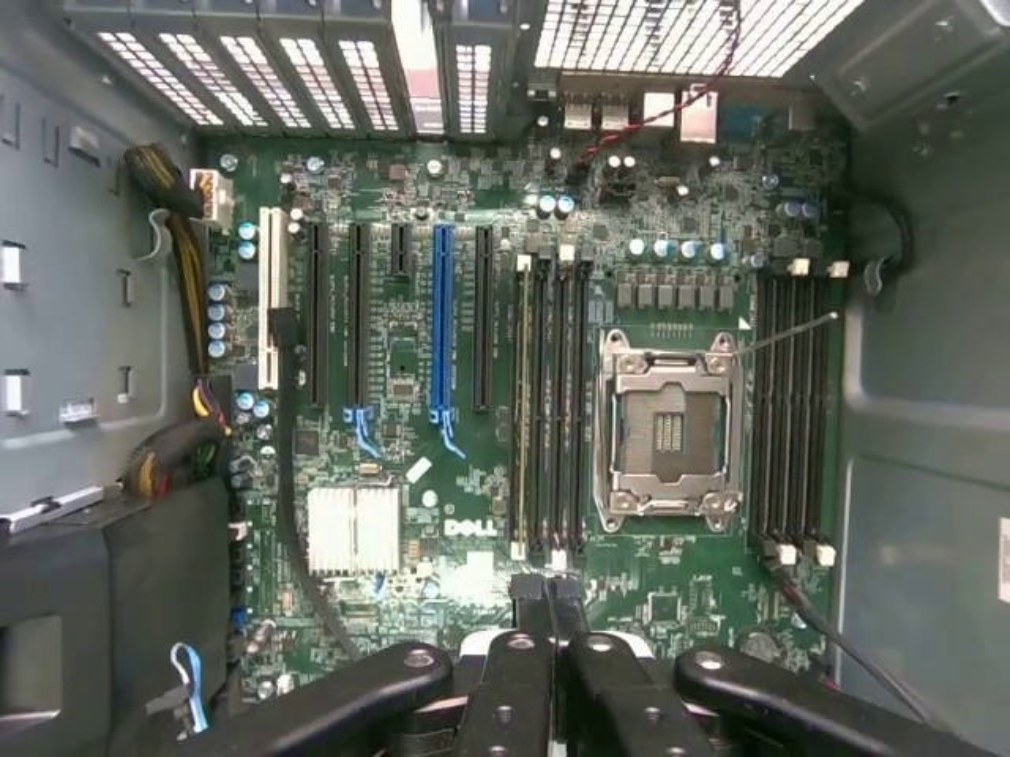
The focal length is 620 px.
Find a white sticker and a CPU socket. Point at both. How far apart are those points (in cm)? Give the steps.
White sticker: pixel (422, 466), depth: about 31.3 cm
CPU socket: pixel (668, 434), depth: about 31.6 cm
Gap in the image plane: about 12.6 cm
Depth gap = 31.6 - 31.3 = 0.3 cm
Distance = sqrt(gap in the image plane^2 + depth gap^2) = sqrt(12.6^2 + 0.3^2) = 12.6 cm
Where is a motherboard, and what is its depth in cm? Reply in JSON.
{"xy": [538, 393], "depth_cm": 31.1}
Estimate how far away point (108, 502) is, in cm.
22.3
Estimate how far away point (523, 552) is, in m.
0.311
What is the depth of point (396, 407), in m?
0.311
